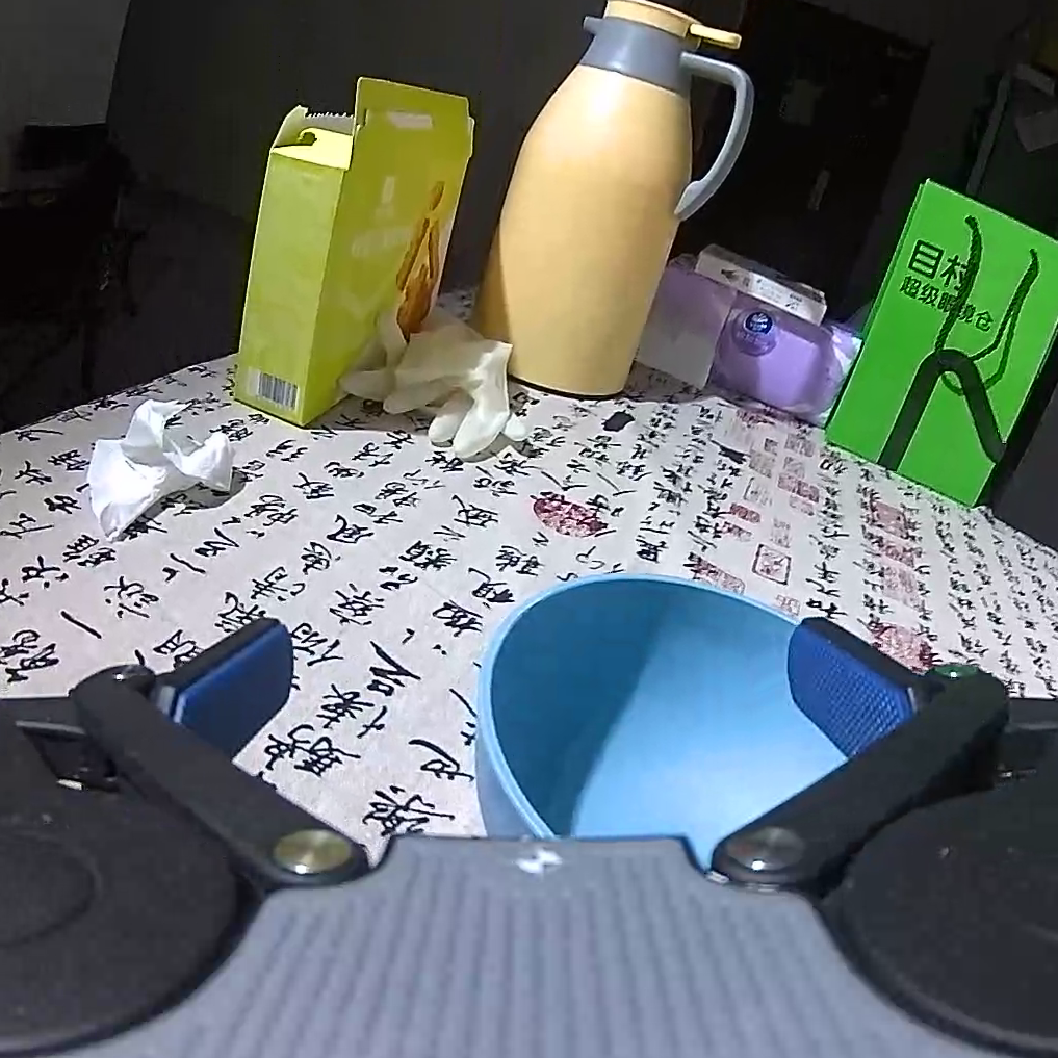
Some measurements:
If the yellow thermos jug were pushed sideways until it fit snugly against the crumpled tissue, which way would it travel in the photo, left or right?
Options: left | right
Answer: left
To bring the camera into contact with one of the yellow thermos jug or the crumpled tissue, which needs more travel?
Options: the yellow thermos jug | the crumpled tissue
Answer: the yellow thermos jug
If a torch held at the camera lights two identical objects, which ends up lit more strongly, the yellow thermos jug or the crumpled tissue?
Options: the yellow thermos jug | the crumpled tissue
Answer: the crumpled tissue
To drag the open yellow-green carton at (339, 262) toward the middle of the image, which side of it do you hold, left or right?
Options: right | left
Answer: right
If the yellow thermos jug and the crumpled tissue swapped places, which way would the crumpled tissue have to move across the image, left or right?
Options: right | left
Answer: right
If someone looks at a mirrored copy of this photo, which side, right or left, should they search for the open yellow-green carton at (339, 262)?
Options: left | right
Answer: right
